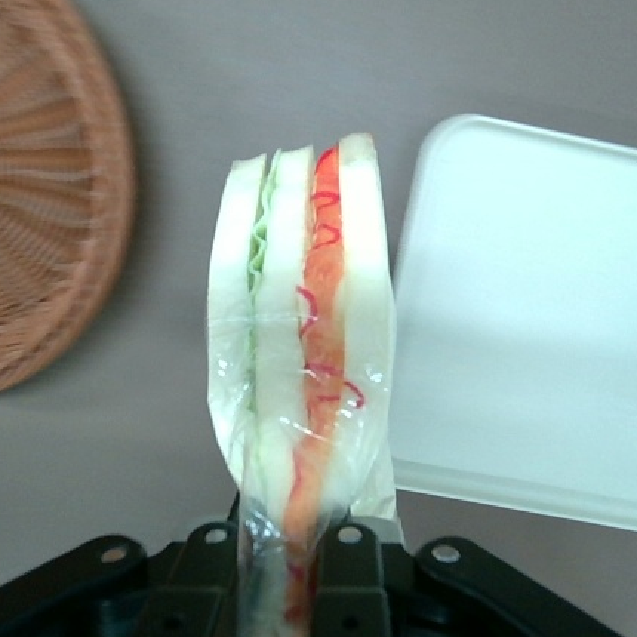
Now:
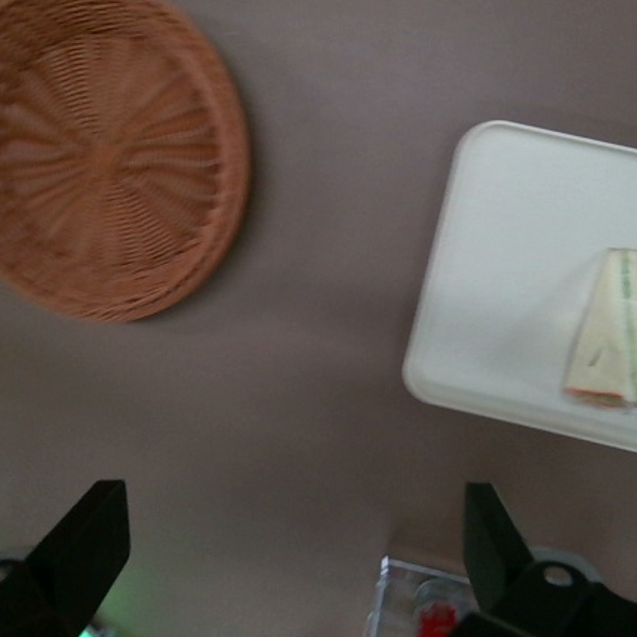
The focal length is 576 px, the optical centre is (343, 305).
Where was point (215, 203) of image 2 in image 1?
[91, 231]
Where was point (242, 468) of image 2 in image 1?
hidden
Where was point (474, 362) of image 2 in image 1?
[449, 430]
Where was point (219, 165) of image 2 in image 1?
[96, 178]
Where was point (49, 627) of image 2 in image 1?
on the gripper
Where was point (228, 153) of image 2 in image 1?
[104, 160]
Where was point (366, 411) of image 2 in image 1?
hidden
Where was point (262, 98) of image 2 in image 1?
[154, 86]
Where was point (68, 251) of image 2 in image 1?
out of view
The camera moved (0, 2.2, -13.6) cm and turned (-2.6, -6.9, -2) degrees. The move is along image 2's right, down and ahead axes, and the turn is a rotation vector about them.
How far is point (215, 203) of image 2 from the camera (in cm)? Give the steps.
In image 1: (91, 231)
Lens distortion: small
Corrected for the turn = (91, 231) rotated by (2.6, 6.9, 2) degrees = (171, 201)
Disparity in x = 171 − 215 = -44 px
Pixels from centre = 171 − 343 = -172 px
Depth = (focal length × move right − pixels from centre × move ahead) ÷ disparity = (576 × 0 − (-172) × (-13.6)) ÷ (-44) = (0 − 2339.2) ÷ (-44) = -2339.2 ÷ (-44) = 53.2 cm
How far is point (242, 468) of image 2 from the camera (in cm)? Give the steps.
In image 1: hidden, so can't triangulate
Estimated depth ≈ 60.8 cm
